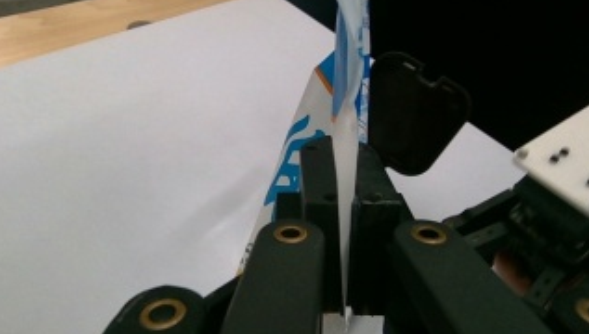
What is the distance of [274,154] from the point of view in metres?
0.396

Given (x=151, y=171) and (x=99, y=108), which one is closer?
(x=151, y=171)

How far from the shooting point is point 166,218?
30.9cm

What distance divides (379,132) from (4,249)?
260 mm

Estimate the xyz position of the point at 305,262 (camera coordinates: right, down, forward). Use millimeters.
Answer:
(2, 16, 67)

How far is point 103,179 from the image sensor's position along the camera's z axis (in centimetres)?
31.3

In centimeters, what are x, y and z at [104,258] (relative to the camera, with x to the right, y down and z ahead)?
(-12.8, 6.2, 27.2)

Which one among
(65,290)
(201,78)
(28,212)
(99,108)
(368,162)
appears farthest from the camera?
(201,78)

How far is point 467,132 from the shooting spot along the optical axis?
0.557 m

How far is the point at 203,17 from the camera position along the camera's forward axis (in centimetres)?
51.8

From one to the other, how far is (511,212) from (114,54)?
0.387 meters

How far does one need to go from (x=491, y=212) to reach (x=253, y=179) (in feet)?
0.643

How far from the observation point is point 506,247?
0.251 m

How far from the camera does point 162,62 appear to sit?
43.1 cm

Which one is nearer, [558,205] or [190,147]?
[558,205]

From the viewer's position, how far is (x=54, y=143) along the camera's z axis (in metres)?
0.318

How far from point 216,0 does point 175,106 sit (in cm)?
28.1

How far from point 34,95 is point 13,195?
107mm

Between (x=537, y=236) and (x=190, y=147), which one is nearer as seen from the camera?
(x=537, y=236)

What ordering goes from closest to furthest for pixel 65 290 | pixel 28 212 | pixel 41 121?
pixel 65 290, pixel 28 212, pixel 41 121

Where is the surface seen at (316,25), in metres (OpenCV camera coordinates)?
(0.034, -0.218, 0.617)

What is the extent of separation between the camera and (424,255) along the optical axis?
68 millimetres

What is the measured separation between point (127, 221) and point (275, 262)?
25.9cm
